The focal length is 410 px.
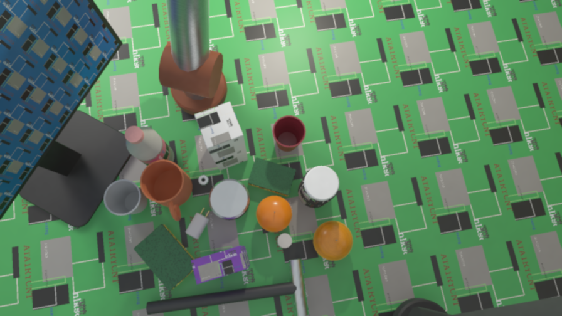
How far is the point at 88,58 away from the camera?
2.382 feet

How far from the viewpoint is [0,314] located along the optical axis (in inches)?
32.35

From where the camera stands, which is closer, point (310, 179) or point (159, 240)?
point (310, 179)

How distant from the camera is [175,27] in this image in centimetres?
70.8

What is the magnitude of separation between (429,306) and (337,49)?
23.56 inches

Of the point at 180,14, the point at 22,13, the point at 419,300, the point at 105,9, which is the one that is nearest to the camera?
the point at 22,13

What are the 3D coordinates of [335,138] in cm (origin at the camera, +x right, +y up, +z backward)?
(12.3, 4.3, -92.8)

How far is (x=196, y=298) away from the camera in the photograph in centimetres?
82.1

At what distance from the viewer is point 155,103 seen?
3.048 ft

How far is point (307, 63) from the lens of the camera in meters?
0.965

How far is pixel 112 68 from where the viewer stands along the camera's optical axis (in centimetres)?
94.3

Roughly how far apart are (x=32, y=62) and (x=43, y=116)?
116 millimetres

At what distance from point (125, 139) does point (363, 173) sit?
53.0cm

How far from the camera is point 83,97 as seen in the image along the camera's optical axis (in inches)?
30.41

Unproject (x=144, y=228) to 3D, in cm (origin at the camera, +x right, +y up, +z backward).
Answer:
(-28.9, -14.9, -86.9)

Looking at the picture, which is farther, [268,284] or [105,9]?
[105,9]

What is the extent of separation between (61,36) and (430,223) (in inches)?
31.04
